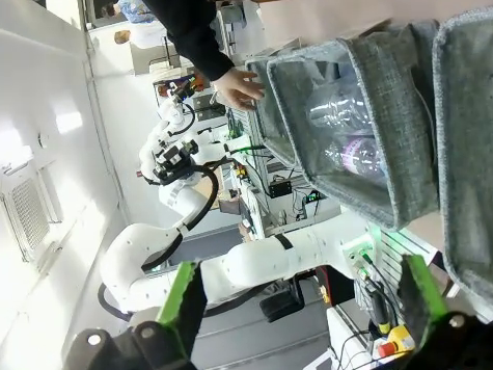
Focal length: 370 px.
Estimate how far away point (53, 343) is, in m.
2.171
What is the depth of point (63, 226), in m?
3.184
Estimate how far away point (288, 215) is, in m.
2.486
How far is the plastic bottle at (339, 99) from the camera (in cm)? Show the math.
Actual size ≈ 8.0 cm
Endpoints: (339, 79), (339, 132)
Size in pixels = 132 - 79 = 53 px
Depth = focal length · actual size / size in pixels = 370 · 8.0 / 53 = 55.8 cm
